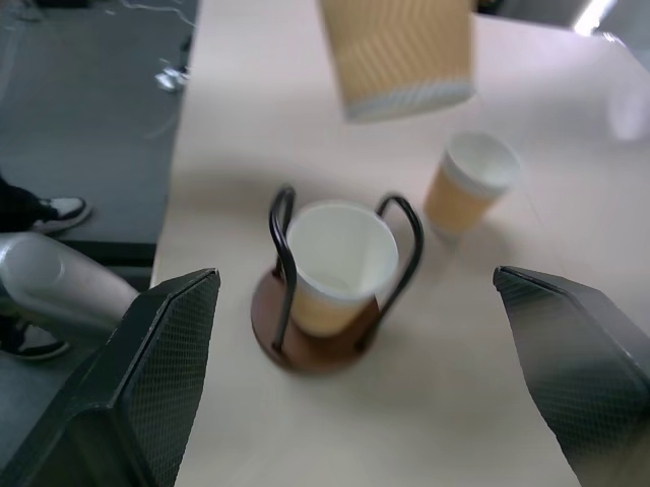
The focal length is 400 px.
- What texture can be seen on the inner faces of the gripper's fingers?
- They have a fine, grid-like texture.
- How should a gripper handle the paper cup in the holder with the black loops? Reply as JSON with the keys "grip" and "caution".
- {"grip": "hold the cup gently by its sides near the rim and lift it straight up", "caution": "do not squeeze hard or catch the black loops"}
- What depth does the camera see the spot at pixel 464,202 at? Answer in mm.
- 362 millimeters.
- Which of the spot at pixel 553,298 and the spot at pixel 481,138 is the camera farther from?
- The spot at pixel 481,138.
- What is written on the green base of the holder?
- The base is brown, with no visible writing.
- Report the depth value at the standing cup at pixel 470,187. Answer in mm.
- 346 millimeters.
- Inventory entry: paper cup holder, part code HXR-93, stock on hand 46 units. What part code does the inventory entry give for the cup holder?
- HXR-93
